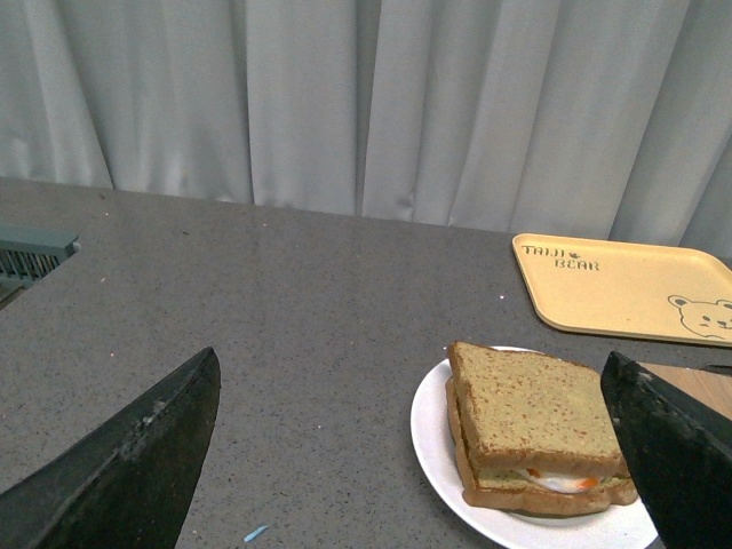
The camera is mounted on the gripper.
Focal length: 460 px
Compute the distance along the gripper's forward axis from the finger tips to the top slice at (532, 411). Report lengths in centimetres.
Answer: 16.2 cm.
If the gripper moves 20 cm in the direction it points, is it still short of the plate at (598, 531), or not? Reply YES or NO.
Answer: NO.
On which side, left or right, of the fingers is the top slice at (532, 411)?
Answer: Right.
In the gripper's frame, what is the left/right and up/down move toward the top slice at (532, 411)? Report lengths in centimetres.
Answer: 11.2 cm to the right; 18.2 cm down.
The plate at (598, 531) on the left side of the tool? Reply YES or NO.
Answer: NO.
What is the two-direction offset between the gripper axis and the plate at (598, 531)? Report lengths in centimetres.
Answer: 15.1 cm to the right; 23.9 cm down.
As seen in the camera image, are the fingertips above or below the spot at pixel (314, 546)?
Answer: Above.
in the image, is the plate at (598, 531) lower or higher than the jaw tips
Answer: Lower.
